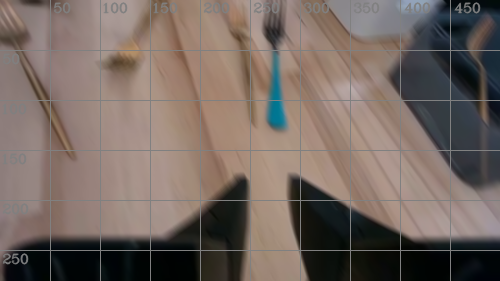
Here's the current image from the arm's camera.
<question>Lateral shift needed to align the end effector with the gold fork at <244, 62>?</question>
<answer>Left by 0.017 m.</answer>
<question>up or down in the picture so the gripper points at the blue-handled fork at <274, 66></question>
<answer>Up.</answer>
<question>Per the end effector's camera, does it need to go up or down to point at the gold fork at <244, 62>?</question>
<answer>Up.</answer>
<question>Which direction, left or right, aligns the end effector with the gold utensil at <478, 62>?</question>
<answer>Right.</answer>
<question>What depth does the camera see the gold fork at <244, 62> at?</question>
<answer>0.306 m.</answer>
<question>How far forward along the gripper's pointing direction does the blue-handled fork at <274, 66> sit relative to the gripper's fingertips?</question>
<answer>0.224 m.</answer>
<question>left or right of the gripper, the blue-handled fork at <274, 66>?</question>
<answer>Right.</answer>
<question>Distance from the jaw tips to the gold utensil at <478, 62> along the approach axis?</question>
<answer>0.229 m.</answer>
